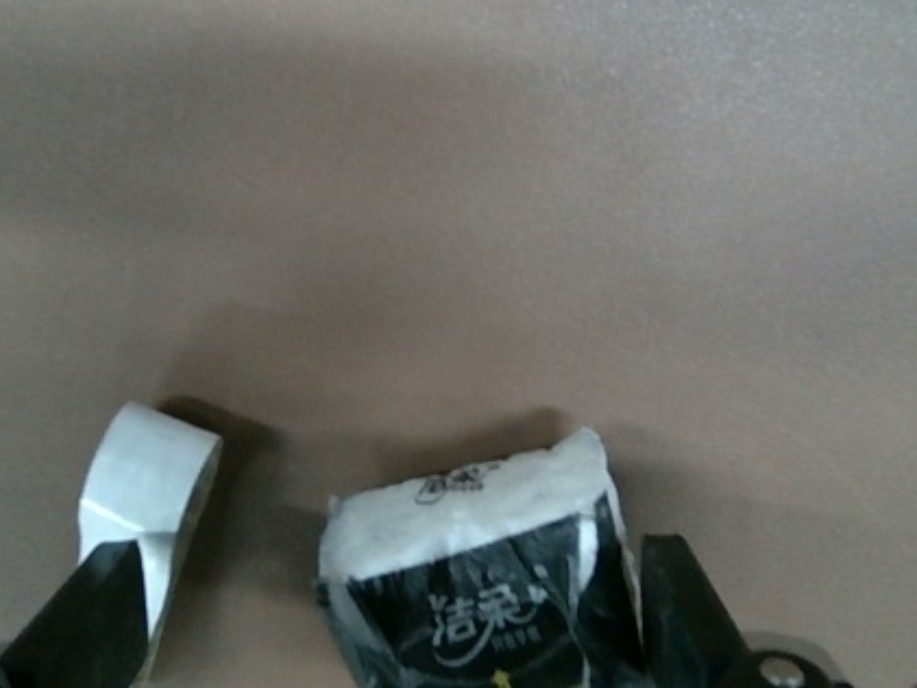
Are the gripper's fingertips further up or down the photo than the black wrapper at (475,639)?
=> up
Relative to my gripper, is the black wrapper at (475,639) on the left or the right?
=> right
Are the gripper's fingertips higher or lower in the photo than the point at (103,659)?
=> higher
